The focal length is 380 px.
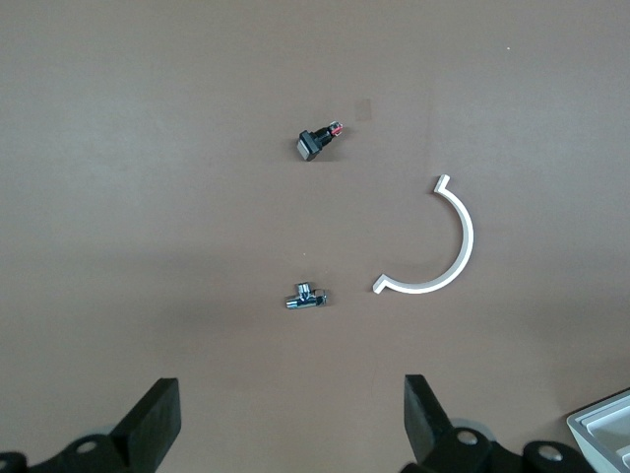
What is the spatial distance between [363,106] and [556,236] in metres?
0.338

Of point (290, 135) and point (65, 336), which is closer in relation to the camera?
point (290, 135)

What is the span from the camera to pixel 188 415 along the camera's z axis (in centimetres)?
61.6

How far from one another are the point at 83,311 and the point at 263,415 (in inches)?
13.02

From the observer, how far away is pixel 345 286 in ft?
1.890

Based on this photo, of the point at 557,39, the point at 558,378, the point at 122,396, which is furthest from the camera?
the point at 122,396

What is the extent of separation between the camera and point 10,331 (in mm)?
611

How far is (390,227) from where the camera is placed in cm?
56.2

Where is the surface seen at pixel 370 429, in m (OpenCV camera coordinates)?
(0.084, 0.300, 0.605)

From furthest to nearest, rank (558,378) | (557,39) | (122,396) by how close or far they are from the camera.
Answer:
(122,396), (558,378), (557,39)

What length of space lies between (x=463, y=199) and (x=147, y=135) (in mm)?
472

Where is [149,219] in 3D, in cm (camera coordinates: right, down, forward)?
(-25.6, -3.3, 57.6)

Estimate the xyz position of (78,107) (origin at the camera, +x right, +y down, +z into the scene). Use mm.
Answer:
(-355, -196, 559)

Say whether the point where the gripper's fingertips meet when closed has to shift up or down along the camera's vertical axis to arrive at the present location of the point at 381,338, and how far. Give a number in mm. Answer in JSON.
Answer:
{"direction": "down", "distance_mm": 87}

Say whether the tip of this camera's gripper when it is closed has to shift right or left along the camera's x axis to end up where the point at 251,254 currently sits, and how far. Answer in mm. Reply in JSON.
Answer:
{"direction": "left", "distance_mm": 90}

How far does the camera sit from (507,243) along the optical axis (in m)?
0.556

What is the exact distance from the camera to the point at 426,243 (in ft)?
1.844

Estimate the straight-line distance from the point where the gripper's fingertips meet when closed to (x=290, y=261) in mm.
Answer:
413

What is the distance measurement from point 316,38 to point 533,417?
25.76 inches

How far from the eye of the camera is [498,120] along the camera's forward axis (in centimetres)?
53.5

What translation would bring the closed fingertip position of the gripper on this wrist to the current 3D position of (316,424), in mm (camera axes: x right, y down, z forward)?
(8, 231, 443)

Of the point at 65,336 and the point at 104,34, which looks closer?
the point at 104,34

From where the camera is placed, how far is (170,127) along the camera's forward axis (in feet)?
1.827

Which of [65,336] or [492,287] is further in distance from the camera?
[65,336]

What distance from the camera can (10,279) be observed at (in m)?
0.599

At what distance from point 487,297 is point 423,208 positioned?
6.51 inches

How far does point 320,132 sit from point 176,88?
0.221 meters
